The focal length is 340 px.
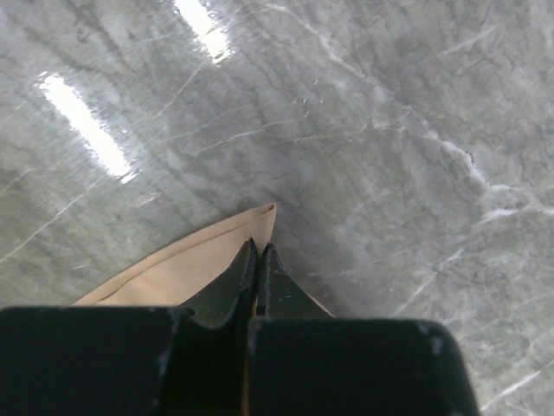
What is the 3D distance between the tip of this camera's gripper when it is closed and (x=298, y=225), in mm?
35

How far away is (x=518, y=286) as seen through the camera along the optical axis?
0.695ft

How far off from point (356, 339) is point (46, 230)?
177 millimetres

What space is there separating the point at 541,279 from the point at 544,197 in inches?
2.26

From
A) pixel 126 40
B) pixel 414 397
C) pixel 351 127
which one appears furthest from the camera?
pixel 351 127

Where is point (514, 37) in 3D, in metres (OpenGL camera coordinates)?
(0.113, 0.082, -0.159)

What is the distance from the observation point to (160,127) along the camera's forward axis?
0.153m

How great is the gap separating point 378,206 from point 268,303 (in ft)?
0.379

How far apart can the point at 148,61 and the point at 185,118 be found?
27mm

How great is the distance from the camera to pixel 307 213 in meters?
0.177

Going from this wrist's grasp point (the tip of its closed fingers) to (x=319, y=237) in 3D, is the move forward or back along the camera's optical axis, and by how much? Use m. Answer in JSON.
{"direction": "forward", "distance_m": 0.033}

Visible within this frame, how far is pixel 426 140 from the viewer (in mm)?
171

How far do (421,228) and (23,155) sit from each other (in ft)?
0.658

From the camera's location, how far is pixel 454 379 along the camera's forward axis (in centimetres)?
3.0

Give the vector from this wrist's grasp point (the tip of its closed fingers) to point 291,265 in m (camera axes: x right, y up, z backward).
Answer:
(0.014, -0.013, -0.037)

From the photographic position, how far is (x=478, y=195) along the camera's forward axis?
0.610ft

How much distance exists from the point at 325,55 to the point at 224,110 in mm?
52

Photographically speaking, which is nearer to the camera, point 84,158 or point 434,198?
point 84,158

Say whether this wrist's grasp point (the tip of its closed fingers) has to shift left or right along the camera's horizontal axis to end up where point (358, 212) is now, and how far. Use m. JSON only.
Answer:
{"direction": "right", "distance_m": 0.050}

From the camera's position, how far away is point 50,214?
160mm

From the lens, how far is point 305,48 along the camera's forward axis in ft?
0.490

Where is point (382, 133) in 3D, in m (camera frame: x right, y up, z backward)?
(0.053, 0.038, -0.167)

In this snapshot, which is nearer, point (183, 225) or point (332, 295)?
point (183, 225)

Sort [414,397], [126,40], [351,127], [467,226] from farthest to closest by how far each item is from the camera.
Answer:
[467,226]
[351,127]
[126,40]
[414,397]

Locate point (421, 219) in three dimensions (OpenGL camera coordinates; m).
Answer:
(0.081, -0.005, -0.187)

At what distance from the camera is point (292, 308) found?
80 mm

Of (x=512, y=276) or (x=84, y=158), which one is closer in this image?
(x=84, y=158)
